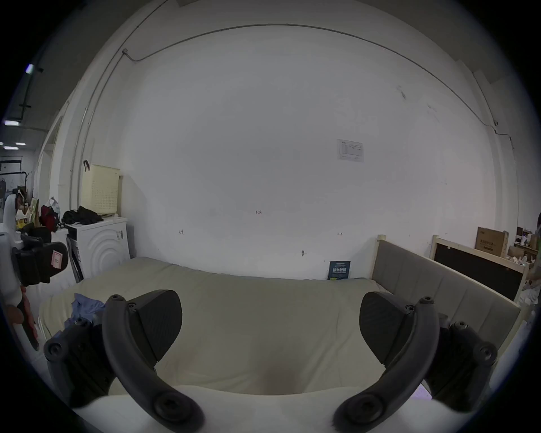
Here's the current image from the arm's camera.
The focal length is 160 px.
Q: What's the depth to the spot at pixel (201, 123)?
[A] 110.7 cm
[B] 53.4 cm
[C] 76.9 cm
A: A
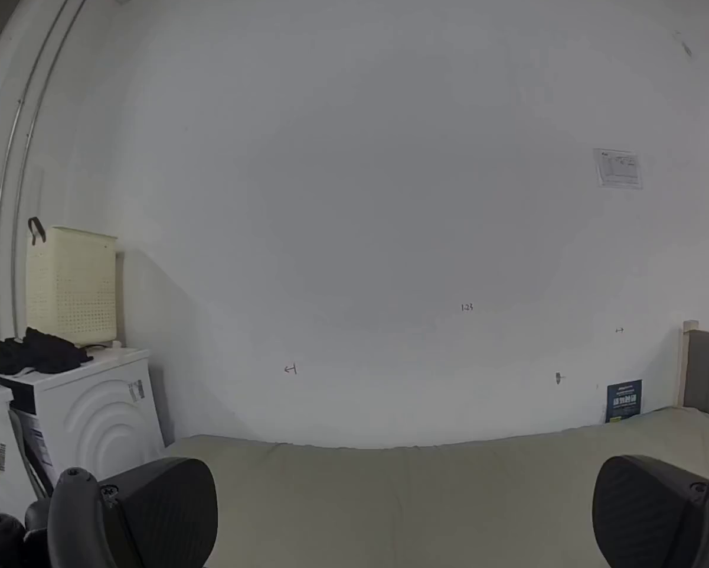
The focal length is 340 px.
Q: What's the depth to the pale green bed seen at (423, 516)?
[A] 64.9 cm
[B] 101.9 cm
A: A
